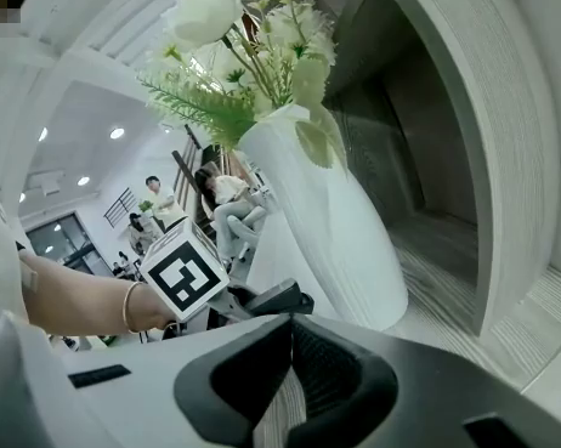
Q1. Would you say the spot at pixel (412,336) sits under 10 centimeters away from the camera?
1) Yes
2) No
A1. 2

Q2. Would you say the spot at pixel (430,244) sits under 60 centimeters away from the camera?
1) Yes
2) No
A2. 1

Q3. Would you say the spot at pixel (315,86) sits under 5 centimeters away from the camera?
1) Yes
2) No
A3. 2

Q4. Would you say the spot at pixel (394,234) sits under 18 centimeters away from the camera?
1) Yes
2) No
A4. 2

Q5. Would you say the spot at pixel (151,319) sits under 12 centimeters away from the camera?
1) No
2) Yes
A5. 1

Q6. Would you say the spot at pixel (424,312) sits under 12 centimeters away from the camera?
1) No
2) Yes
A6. 1

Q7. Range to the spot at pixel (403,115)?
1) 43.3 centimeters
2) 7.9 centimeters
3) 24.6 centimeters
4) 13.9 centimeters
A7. 3

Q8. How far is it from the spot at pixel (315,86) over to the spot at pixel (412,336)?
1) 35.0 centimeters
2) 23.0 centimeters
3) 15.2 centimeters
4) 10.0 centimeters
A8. 2

